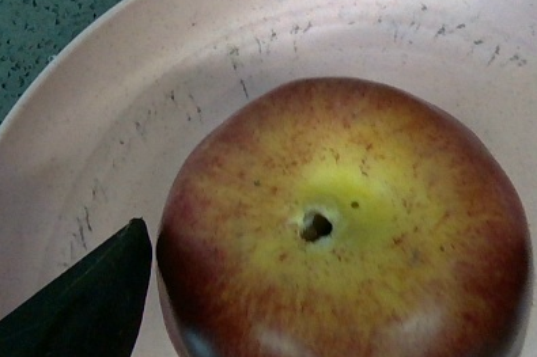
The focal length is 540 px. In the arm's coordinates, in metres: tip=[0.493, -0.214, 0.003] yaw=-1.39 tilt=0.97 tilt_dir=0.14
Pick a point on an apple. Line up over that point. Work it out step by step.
Apple: at (343, 251)
Where the gripper would land: (362, 242)
Offset right in the image ≈ -0.006 m
Offset up in the image ≈ -0.005 m
Image right, in the arm's axes = (cos(yaw), sin(yaw)) = (cos(-1.39), sin(-1.39)) = (0.180, -0.984)
Image up, in the arm's axes = (-sin(yaw), cos(yaw)) = (0.984, 0.180)
Move = offset right · image right + offset up · image up = -0.006 · (0.180, -0.984) + (-0.005) · (0.984, 0.180) = (-0.006, 0.005) m
Goal = tip + move = (0.493, -0.214) + (-0.006, 0.005) = (0.487, -0.209) m
Length of the move = √((-0.006)² + 0.005²) = 0.008 m
Already lined up (within 0.02 m)? 0.008 < 0.02, so yes
